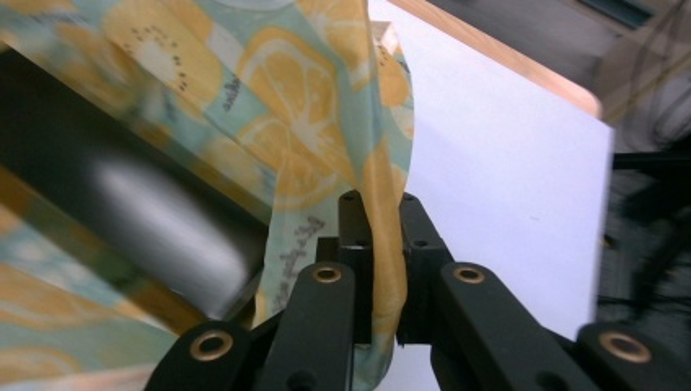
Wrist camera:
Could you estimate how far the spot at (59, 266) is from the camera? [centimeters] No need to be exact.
~18 cm
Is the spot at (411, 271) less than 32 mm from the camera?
no
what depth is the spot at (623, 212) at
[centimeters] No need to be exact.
~125 cm
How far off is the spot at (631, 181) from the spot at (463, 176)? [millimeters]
~1410 mm
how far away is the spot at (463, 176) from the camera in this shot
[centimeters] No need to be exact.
~28 cm
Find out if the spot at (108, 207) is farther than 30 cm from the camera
no
